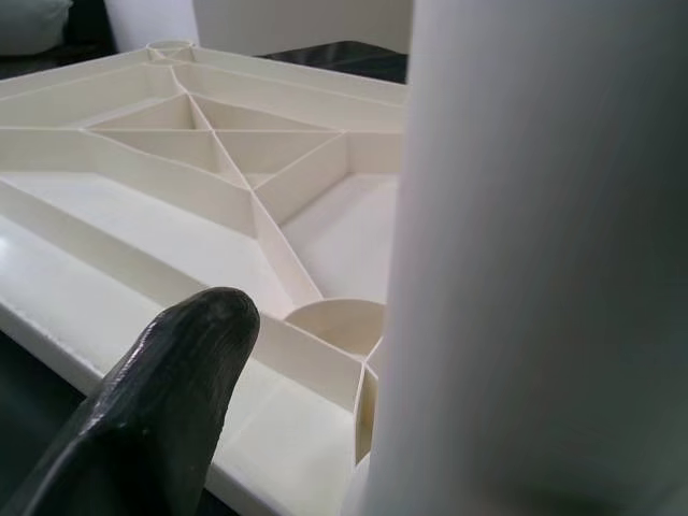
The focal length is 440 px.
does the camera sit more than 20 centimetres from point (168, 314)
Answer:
no
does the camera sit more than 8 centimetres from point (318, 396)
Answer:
yes
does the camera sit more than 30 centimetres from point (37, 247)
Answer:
no
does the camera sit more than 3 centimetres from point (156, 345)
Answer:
yes
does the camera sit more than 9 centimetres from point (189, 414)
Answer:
no
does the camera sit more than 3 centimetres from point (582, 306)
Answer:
yes
